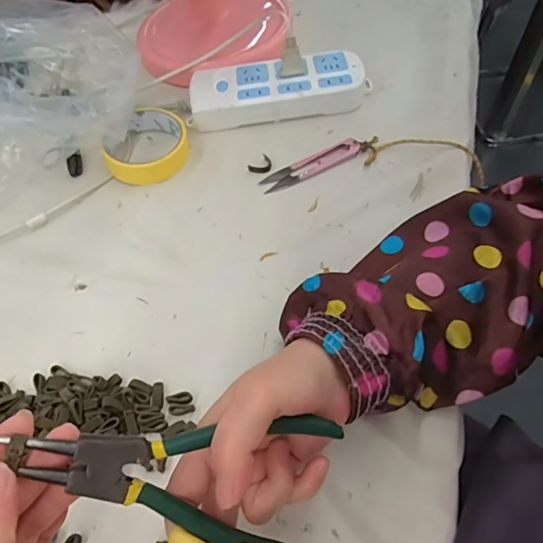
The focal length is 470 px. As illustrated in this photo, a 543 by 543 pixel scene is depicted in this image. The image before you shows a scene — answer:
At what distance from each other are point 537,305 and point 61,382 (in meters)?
0.34

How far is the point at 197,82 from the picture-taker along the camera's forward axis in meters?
0.50

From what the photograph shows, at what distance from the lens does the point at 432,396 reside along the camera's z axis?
291mm

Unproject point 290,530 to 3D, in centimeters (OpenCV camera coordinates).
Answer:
(1.1, 15.9, 28.3)

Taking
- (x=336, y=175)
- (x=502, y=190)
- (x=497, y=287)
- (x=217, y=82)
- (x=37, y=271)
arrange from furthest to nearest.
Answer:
(x=217, y=82), (x=336, y=175), (x=37, y=271), (x=502, y=190), (x=497, y=287)

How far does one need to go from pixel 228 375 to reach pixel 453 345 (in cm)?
15.8

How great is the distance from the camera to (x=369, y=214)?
41.6 cm

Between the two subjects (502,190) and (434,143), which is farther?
(434,143)

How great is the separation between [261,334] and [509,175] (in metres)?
1.48

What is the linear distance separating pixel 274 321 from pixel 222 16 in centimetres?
41.7

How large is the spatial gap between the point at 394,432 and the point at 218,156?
306 mm

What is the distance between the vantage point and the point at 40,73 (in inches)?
19.82

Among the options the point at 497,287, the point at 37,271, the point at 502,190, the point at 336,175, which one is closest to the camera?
the point at 497,287

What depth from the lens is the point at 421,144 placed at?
451mm

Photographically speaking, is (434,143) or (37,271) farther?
(434,143)

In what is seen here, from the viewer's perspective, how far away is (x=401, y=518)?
0.926ft

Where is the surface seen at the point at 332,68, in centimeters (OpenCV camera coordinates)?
(6.4, -21.3, 49.5)

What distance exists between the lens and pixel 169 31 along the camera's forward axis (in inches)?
23.66

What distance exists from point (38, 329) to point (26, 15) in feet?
0.89

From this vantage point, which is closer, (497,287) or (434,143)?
(497,287)

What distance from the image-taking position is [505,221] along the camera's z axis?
310mm

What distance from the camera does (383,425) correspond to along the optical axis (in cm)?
31.4

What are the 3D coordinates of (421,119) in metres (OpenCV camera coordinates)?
(0.153, -0.155, 0.485)
